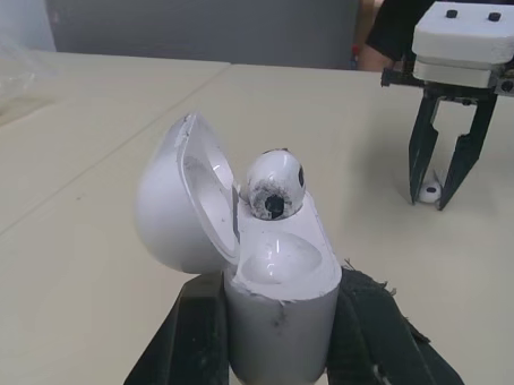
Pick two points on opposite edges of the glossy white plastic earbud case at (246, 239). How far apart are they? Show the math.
Physical span ≈ 5.2 cm
Endpoints: (169, 130), (327, 353)
Span in the image = sqrt((327 - 169)^2 + (353 - 130)^2) = 273 px
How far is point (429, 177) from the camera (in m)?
0.330
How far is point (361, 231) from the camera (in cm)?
28.8
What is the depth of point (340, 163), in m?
0.363
